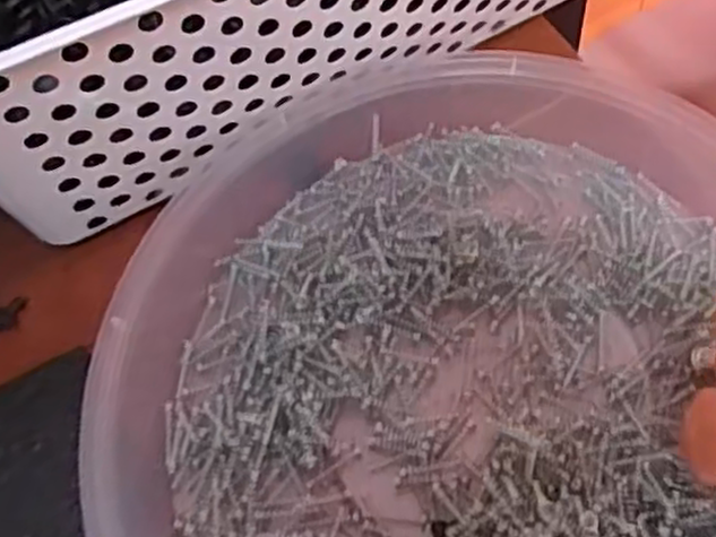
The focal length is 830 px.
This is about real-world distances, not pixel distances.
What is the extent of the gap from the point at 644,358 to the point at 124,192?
19.4cm

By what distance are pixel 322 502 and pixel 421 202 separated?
0.361 feet

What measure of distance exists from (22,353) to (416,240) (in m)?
0.155

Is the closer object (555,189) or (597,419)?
(597,419)

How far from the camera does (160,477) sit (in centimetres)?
27.6

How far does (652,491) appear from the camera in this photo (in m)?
0.254

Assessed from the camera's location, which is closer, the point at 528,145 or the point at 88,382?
the point at 88,382

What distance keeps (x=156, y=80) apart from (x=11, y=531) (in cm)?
14.4

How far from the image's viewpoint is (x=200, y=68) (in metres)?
0.270

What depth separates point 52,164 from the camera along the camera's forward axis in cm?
27.8

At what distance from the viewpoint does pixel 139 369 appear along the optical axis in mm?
280

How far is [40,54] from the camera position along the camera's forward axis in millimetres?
229

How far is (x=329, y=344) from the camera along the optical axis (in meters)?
0.289

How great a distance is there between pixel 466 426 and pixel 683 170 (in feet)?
0.447

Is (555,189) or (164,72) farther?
(555,189)

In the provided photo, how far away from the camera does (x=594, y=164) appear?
0.314 meters

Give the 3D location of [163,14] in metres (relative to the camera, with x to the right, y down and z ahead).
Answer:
(-0.057, -0.076, 0.242)

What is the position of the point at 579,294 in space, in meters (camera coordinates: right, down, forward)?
(0.078, 0.008, 0.286)

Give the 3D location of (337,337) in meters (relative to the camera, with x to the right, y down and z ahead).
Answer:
(-0.006, 0.022, 0.295)

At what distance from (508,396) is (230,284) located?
10.6 centimetres

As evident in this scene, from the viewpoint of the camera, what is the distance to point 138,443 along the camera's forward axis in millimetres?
272
